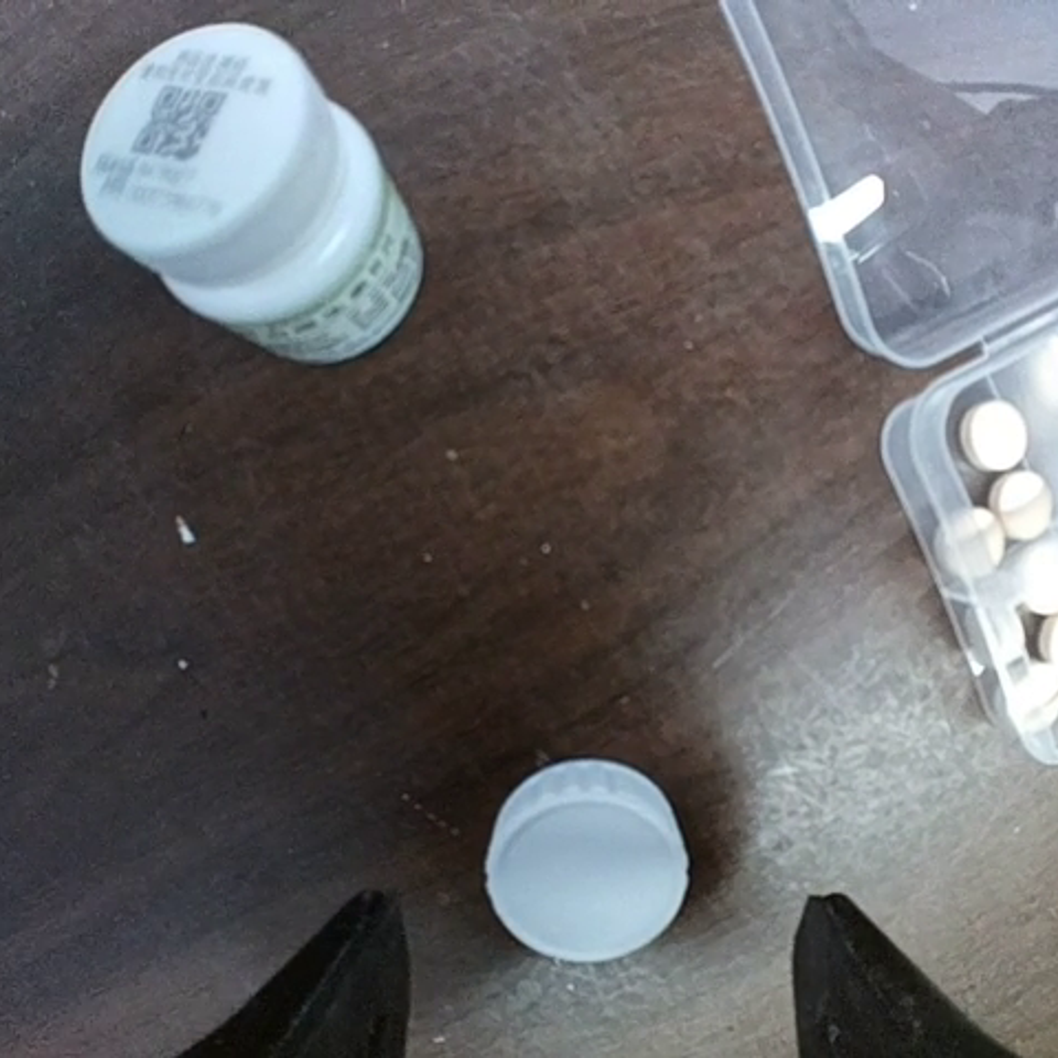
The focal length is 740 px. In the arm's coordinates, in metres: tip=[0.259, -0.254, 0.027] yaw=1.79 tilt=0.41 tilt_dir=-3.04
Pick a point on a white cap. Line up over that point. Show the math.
White cap: at (587, 858)
Going straight down, the gripper lands at: (600, 913)
Offset right in the image ≈ -0.002 m
Offset up in the image ≈ 0.009 m
Image right, in the arm's axes = (cos(yaw), sin(yaw)) = (cos(1.79), sin(1.79)) = (-0.217, 0.976)
Image up, in the arm's axes = (-sin(yaw), cos(yaw)) = (-0.976, -0.217)
Move = offset right × image right + offset up × image up = -0.002 × (-0.217, 0.976) + 0.009 × (-0.976, -0.217) = (-0.008, -0.004) m
New position = tip + move = (0.259, -0.254) + (-0.008, -0.004) = (0.251, -0.258) m
Length of the move = √((-0.008)² + (-0.004)²) = 0.009 m
Lined up before moving (within 0.02 m)? 0.009 < 0.02, so yes
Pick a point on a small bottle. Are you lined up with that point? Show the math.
Small bottle: at (230, 177)
Going straight down, the gripper lands at: (600, 913)
Offset right in the image ≈ -0.035 m
Offset up in the image ≈ 0.087 m
Image right, in the arm's axes = (cos(yaw), sin(yaw)) = (cos(1.79), sin(1.79)) = (-0.217, 0.976)
Image up, in the arm's axes = (-sin(yaw), cos(yaw)) = (-0.976, -0.217)
Move = offset right × image right + offset up × image up = -0.035 × (-0.217, 0.976) + 0.087 × (-0.976, -0.217) = (-0.077, -0.053) m
New position = tip + move = (0.259, -0.254) + (-0.077, -0.053) = (0.182, -0.307) m
Length of the move = √((-0.077)² + (-0.053)²) = 0.093 m
Lined up (within 0.02 m)? 0.093 ≥ 0.02, so no
